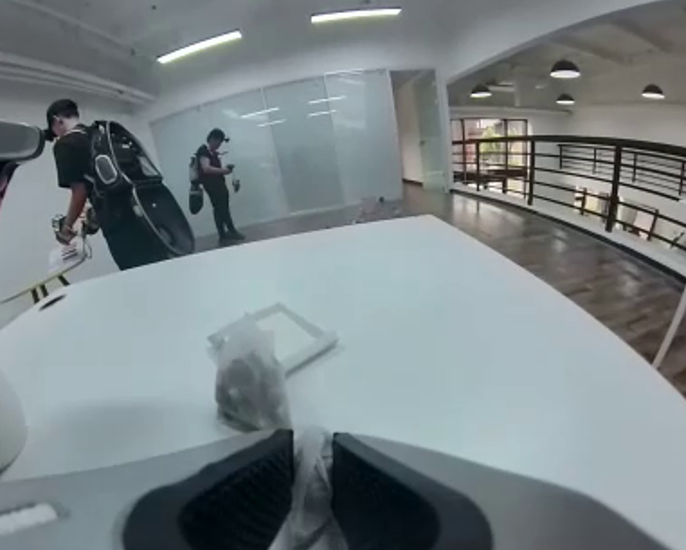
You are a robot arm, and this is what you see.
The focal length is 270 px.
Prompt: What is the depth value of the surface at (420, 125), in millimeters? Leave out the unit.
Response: 4885

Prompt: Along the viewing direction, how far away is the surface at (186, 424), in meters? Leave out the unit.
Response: 0.131

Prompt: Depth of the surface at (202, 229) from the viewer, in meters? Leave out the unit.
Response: 4.370

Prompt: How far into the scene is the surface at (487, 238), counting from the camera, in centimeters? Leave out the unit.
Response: 245.2

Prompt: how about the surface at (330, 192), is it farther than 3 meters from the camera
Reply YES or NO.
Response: YES

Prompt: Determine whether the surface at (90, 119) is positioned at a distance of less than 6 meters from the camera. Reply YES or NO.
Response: YES

